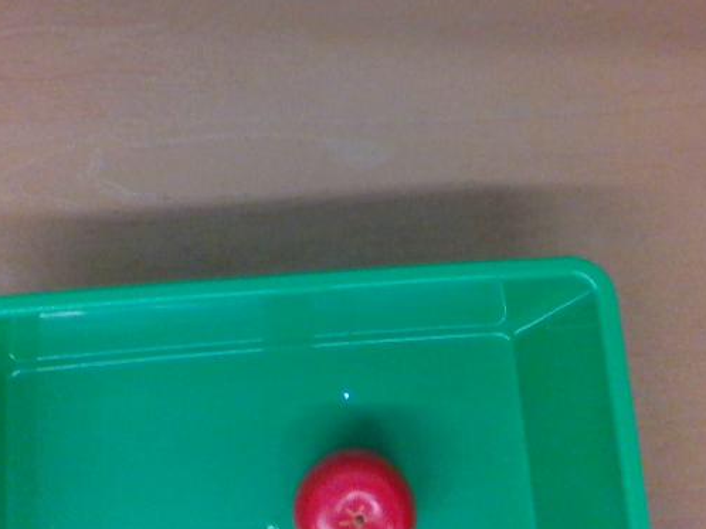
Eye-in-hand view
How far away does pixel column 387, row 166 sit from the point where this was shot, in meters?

0.620 m from the camera.

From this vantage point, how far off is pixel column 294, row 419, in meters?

Roughly 0.588 m from the viewpoint.

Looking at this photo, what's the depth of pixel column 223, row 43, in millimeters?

Estimated at 629 mm.

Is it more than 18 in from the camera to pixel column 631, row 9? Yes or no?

yes

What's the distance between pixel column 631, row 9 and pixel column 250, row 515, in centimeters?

That's roughly 45.4 cm.

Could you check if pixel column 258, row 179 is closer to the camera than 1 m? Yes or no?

yes

